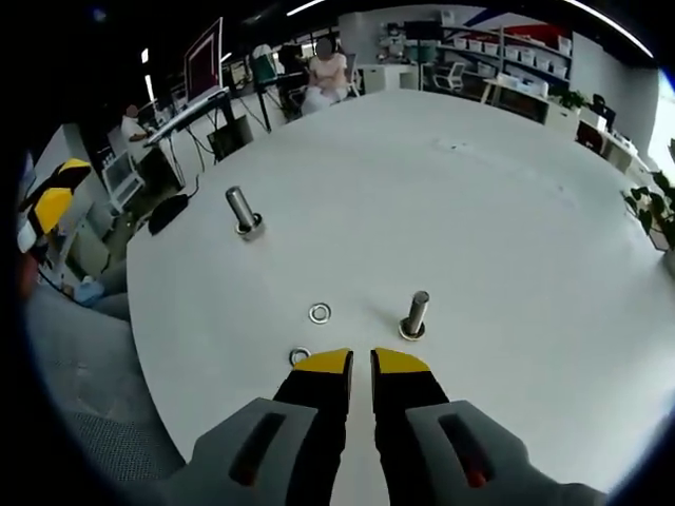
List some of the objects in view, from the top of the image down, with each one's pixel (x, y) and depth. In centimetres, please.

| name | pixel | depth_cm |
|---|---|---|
| white office chair | [452, 81] | 293.6 |
| silver metal bolt | [246, 218] | 23.1 |
| silver metal bolt | [411, 327] | 14.2 |
| metal ring washer | [296, 354] | 15.8 |

